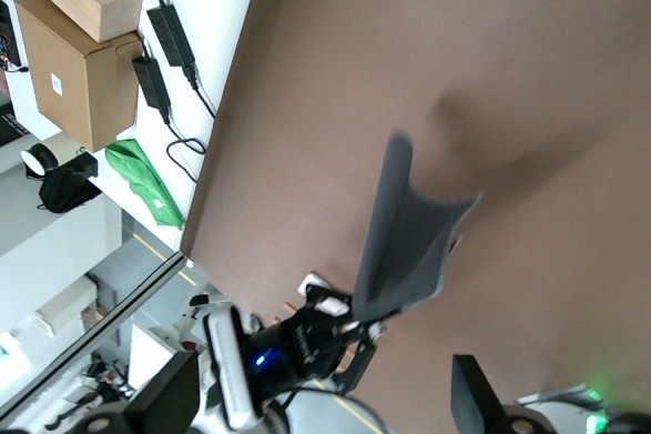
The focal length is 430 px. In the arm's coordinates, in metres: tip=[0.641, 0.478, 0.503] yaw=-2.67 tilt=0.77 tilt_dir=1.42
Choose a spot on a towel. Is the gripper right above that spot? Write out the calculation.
Towel: pixel (406, 243)
Going straight down, the gripper lands at: (554, 9)
Gap right in the picture: about -0.066 m
Gap up in the picture: about -0.203 m
Picture right, in the arm's axes = (cos(yaw), sin(yaw)) = (cos(-2.67), sin(-2.67)) = (-0.891, -0.454)
Picture up, in the arm's axes = (-sin(yaw), cos(yaw)) = (0.454, -0.891)
Move = gap right * picture right + gap up * picture up = -0.066 * (-0.891, -0.454) + (-0.203) * (0.454, -0.891) = (-0.033, 0.211) m
New position = tip + move = (0.641, 0.478) + (-0.033, 0.211) = (0.608, 0.689) m
Distance to move = sqrt((-0.033)^2 + 0.211^2) = 0.214 m
Lined up (within 0.02 m)? 0.214 >= 0.02, so no
